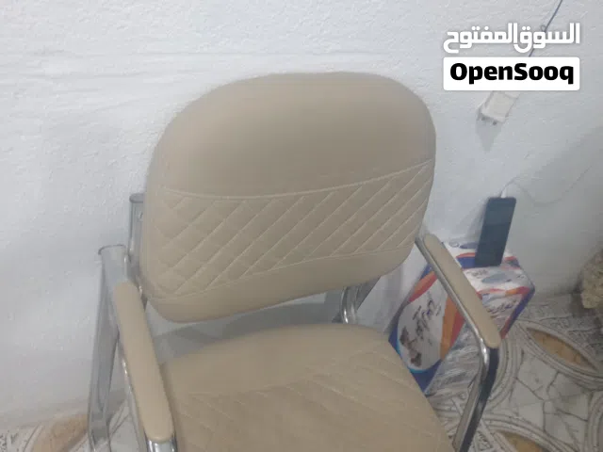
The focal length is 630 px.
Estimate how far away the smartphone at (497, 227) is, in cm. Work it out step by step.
Edges: (501, 197), (487, 267)
Actual size across the view ~ 15.5 cm
Size in the image = sqrt((501 - 487)**2 + (267 - 197)**2) = 71 px
Distance from the camera = focal length * actual size / size in the image = 630 * 15.5 / 71 = 137.5 cm
